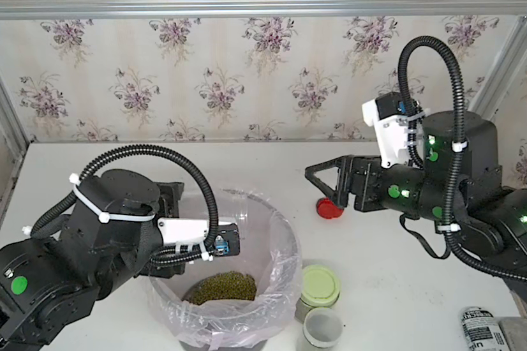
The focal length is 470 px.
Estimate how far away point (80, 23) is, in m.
1.022
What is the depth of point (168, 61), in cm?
109.5
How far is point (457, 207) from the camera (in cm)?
47.7
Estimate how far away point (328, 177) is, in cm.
116.3
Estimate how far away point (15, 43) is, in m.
1.044
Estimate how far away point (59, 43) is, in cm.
105.3
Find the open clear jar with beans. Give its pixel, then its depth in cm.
(314, 347), 78.6 cm
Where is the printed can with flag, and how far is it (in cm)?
(488, 347), 85.2 cm
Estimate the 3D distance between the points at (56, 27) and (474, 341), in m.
1.062
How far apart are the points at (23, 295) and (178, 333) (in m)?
0.299
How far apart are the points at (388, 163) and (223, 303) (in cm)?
30.4
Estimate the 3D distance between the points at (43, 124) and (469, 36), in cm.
106.2
